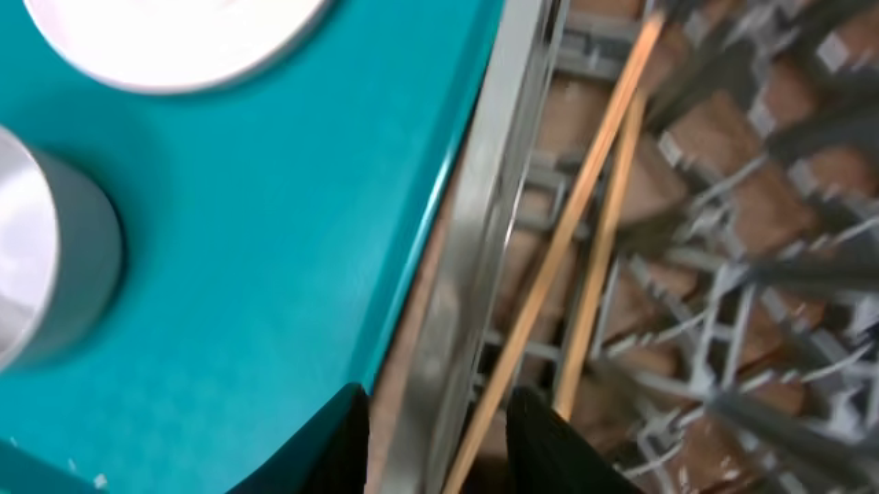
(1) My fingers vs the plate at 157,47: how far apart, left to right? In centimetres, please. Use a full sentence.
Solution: The sideways correction needed to align the end effector with the plate at 157,47 is 15 centimetres left.
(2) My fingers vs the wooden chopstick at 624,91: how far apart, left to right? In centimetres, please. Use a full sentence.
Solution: The sideways correction needed to align the end effector with the wooden chopstick at 624,91 is 8 centimetres right.
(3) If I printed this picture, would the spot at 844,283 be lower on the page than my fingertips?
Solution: No.
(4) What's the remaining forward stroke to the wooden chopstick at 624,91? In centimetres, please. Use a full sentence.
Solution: In the gripper's forward direction, the gap from the tips to the wooden chopstick at 624,91 measures 12 centimetres.
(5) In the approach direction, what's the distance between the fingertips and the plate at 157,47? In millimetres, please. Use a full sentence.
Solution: The forward distance from the fingertips along the approach axis to the plate at 157,47 is 180 millimetres.
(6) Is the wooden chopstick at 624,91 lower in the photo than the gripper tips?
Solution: No.
